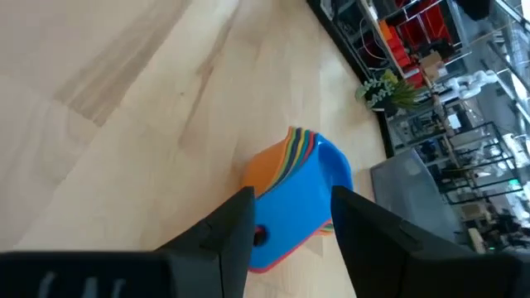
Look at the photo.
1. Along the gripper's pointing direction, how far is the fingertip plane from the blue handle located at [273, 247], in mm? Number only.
10
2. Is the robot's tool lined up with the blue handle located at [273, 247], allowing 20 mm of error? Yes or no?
no
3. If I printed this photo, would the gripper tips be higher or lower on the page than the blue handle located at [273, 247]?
higher
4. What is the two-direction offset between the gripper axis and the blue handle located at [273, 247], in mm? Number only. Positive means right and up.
[-7, -35]
